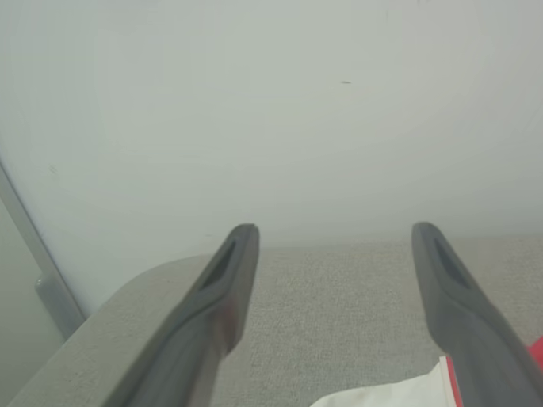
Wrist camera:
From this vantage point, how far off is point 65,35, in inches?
23 in

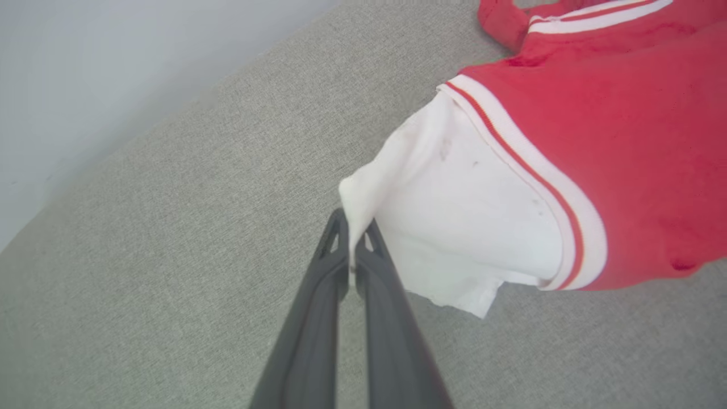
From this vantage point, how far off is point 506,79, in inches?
6 in

